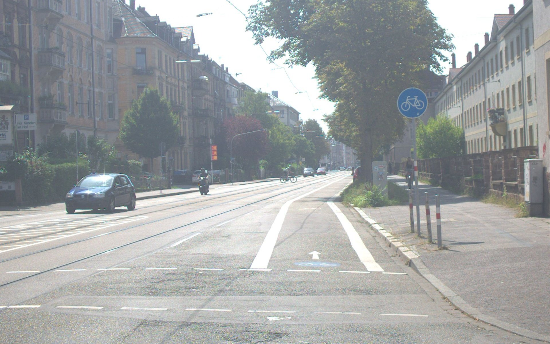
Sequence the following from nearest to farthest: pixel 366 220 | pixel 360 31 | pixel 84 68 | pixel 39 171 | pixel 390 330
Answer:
pixel 390 330, pixel 366 220, pixel 360 31, pixel 39 171, pixel 84 68

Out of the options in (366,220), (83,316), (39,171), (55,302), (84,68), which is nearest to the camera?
(83,316)

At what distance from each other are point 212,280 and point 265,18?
36.8m

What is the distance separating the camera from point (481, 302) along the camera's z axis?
11.2 m

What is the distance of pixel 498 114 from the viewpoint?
7952 cm

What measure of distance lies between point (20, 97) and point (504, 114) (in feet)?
112

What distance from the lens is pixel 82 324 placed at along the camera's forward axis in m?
9.95

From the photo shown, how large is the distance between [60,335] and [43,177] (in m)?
39.2

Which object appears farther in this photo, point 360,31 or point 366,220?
point 360,31

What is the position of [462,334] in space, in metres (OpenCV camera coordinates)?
(1.77, 1.54, 9.17)

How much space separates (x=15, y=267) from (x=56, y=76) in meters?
54.4

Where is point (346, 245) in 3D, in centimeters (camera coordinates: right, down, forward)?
(141, 147, 1890)

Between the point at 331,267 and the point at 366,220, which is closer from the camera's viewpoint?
the point at 331,267

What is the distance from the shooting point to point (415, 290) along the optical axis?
12.5m

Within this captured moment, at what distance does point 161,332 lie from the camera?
9363mm

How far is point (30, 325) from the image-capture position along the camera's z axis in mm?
9696

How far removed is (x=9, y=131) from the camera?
4590 cm

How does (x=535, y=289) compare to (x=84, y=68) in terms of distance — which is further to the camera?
(x=84, y=68)

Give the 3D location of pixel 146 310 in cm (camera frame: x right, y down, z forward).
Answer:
(-139, 154, 1076)

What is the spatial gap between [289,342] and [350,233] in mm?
13285

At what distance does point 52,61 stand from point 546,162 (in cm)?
4969

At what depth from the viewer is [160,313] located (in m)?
10.5

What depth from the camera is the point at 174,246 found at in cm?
1924
